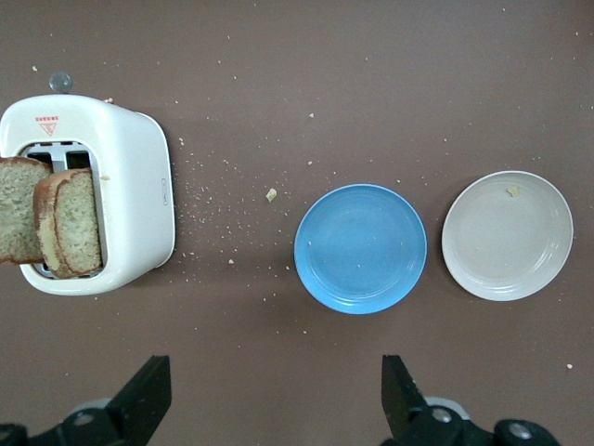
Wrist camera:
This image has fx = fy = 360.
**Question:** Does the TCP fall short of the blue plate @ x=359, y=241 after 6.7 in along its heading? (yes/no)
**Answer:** Yes.

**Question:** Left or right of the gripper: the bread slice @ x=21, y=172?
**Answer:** left

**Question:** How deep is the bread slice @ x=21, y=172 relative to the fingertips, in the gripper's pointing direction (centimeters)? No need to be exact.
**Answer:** 20

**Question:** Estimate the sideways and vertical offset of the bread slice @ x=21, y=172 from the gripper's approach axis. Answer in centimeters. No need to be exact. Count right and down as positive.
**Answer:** [-27, -10]

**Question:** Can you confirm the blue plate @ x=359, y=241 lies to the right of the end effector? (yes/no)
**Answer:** Yes.

